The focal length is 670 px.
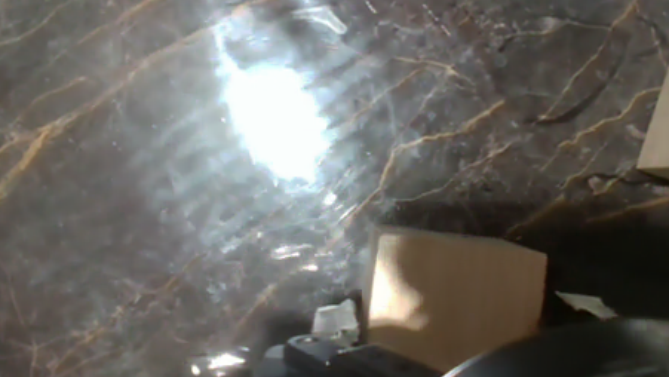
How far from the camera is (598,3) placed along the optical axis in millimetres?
242

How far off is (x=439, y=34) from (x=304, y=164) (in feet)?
0.222

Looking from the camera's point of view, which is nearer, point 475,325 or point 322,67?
point 475,325

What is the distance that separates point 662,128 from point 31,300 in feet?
0.749

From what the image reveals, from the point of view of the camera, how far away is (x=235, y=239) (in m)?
0.242

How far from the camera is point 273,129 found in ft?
0.793

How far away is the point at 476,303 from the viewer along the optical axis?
19.0 centimetres

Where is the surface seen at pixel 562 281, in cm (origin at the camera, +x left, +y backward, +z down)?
(-8.2, -24.3, 3.3)

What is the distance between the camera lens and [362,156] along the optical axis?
242 mm

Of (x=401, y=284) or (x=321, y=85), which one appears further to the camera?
(x=321, y=85)

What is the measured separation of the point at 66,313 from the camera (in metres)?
0.242

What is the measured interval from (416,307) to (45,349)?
139mm

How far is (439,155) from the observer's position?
0.242 meters

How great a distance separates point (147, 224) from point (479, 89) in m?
0.129

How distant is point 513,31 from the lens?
0.793ft

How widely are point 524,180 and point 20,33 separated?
18.9 centimetres

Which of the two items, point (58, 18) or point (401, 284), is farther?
point (58, 18)

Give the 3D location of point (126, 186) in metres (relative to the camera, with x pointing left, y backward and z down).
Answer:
(0.075, -0.242, -0.001)

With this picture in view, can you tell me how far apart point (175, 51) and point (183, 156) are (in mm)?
38

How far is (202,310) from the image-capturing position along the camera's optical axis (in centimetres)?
24.3

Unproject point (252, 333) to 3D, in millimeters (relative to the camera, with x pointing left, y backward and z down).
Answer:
(29, -243, 52)
